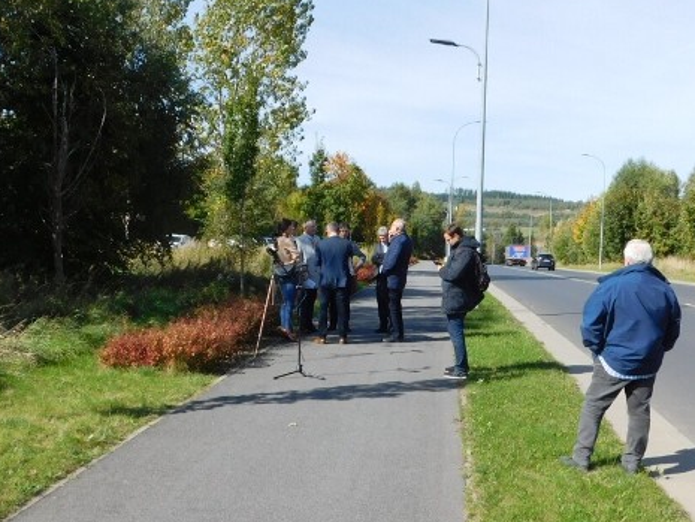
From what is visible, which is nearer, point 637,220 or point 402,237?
point 402,237

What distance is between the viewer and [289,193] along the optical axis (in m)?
29.7

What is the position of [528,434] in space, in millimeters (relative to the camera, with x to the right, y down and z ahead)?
(1497, 1434, 6991)

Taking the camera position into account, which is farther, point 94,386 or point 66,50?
point 66,50

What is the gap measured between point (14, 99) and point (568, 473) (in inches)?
554

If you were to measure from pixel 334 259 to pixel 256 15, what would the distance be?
38.5 ft

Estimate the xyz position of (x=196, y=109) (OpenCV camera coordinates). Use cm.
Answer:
(-345, -346, 1963)

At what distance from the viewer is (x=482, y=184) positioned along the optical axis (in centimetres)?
2153

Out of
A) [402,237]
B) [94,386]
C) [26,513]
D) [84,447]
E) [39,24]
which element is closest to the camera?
[26,513]

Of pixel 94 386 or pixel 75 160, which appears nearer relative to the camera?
pixel 94 386

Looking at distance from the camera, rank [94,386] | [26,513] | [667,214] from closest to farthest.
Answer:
[26,513], [94,386], [667,214]

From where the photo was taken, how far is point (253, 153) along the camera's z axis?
57.3 feet

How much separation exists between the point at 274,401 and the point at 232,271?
1386 cm

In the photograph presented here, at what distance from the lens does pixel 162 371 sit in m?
10.2

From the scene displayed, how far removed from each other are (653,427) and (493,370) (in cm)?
299

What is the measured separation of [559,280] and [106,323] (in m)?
29.5

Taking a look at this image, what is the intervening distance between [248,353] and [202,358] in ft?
6.45

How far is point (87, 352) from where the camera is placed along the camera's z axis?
1125cm

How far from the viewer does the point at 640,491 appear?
5533 mm

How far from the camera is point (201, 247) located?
1046 inches

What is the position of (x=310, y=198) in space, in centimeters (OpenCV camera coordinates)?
(-141, -239, 3244)

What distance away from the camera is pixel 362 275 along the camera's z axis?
30258 millimetres

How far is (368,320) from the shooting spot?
17266 millimetres
